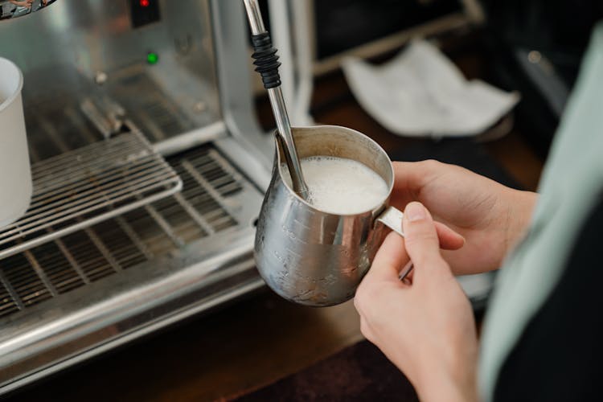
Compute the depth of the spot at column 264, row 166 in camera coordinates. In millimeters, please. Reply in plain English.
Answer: In camera coordinates, the spot at column 264, row 166 has a depth of 1016mm.
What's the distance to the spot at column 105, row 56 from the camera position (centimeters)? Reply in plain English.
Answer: The spot at column 105, row 56 has a depth from the camera of 96.4cm.
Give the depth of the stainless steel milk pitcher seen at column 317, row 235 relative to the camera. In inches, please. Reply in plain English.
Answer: Looking through the camera, the stainless steel milk pitcher seen at column 317, row 235 is about 28.7in away.
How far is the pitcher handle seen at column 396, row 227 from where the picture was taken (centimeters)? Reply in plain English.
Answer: The distance from the camera to the pitcher handle seen at column 396, row 227 is 74.4cm.
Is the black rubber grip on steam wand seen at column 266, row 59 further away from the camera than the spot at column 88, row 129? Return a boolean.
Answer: False
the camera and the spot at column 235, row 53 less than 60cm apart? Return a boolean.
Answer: False
